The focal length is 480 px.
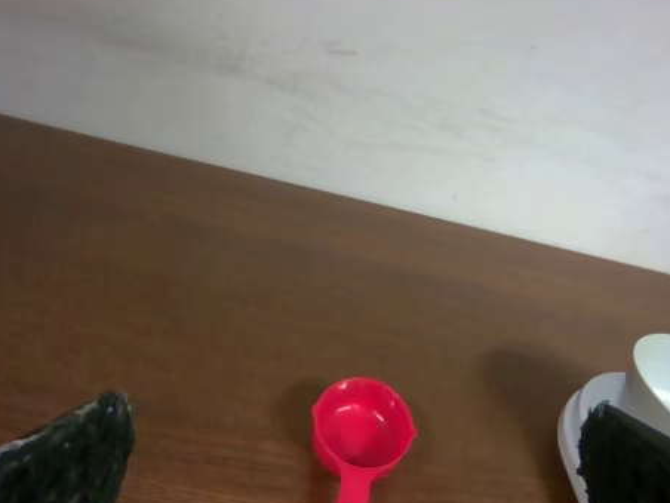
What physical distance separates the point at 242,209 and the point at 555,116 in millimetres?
382

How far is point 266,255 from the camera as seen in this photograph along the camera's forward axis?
1.507ft

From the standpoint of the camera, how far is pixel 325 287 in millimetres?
436

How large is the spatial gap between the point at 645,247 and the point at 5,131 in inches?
31.93

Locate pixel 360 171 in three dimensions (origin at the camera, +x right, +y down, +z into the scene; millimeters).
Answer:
(34, -102, 614)

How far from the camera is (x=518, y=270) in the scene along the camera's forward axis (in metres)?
0.55

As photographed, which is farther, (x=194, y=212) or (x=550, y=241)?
(x=550, y=241)

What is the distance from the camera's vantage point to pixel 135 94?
59.3 centimetres

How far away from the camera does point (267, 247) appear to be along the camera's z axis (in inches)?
18.75

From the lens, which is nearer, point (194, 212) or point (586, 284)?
point (194, 212)

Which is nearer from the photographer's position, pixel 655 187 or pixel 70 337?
pixel 70 337

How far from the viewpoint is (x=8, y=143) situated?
0.55 meters

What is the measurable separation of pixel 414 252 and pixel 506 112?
206 mm

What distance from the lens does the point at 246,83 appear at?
575mm

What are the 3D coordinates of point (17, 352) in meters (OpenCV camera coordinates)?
(-0.195, 0.062, 0.305)

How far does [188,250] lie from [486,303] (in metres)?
0.29

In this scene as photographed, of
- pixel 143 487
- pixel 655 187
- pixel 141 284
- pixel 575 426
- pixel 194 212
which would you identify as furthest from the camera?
pixel 655 187

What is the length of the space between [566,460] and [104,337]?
316 millimetres

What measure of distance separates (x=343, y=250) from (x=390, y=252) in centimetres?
5.4

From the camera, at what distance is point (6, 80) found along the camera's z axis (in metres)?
0.60

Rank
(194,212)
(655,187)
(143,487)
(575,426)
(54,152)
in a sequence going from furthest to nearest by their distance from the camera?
(655,187)
(54,152)
(194,212)
(575,426)
(143,487)

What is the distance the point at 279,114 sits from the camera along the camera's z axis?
0.59m

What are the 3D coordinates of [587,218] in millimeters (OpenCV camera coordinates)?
(334, -43, 615)
